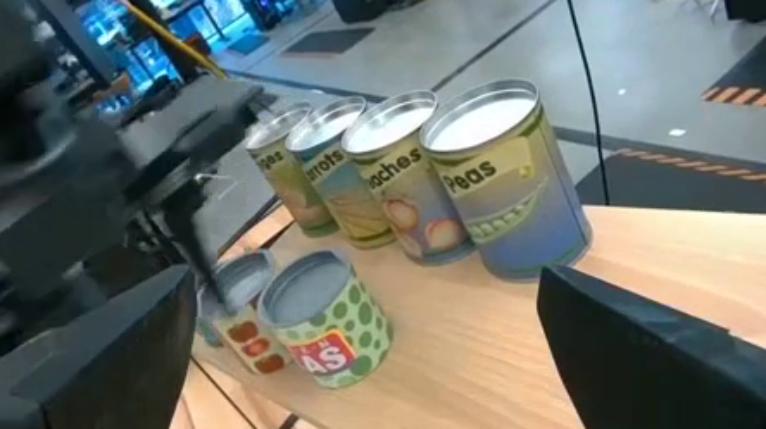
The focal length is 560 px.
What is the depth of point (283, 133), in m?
0.457
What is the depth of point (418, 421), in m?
0.288
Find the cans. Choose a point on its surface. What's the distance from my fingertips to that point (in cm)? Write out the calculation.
Where the fingertips would meet: at (377, 285), depth ≈ 10.9 cm
Cans: at (501, 186), depth ≈ 29.4 cm
Forward = object depth - fingertip depth = 29.4 - 10.9 = 18.5 cm
Right of the fingertips ≈ 8.3 cm
Down from the fingertips ≈ -2.0 cm
Total distance = √(forward² + right² + down²) = √(18.5² + 8.3² + (-2.0)²) = 20.4 cm
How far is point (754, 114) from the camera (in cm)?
178.0
